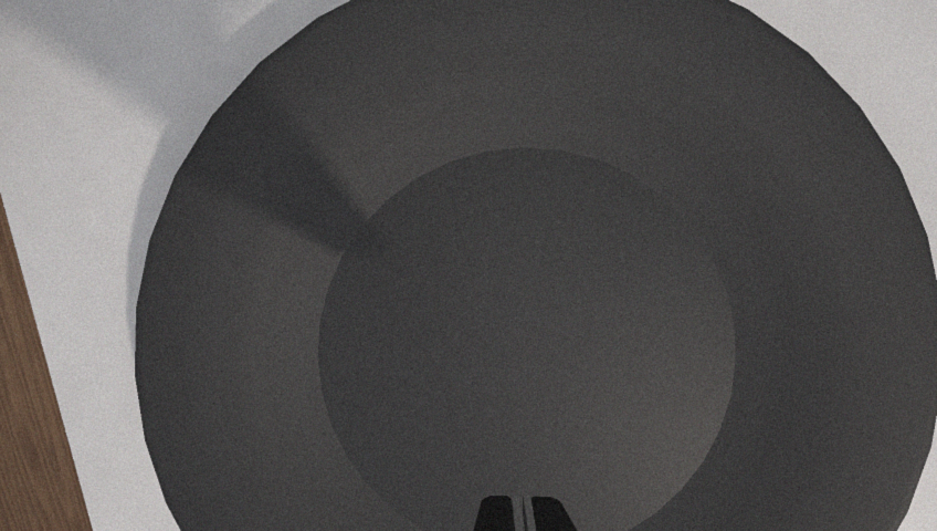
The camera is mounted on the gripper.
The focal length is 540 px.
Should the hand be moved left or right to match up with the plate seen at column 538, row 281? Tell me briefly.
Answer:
Confirmed: right.
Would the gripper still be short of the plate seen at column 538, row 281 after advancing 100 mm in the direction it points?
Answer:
No
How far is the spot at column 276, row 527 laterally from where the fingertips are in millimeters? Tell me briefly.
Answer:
Maybe 82 mm left.
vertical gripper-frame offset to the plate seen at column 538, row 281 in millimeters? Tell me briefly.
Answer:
Around 38 mm up, I think.
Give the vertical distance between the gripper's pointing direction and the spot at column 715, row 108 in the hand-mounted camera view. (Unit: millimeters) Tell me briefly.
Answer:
Approximately 97 mm up.
